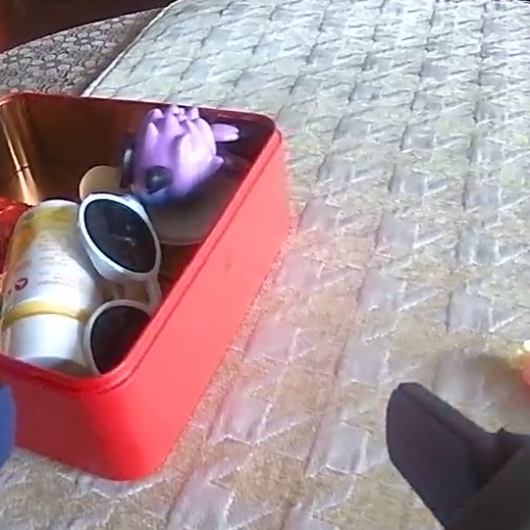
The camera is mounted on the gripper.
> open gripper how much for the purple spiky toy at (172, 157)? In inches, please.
Around 1.7 inches.
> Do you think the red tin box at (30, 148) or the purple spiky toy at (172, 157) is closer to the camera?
The purple spiky toy.
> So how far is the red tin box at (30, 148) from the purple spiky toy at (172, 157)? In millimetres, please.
Around 144 millimetres.
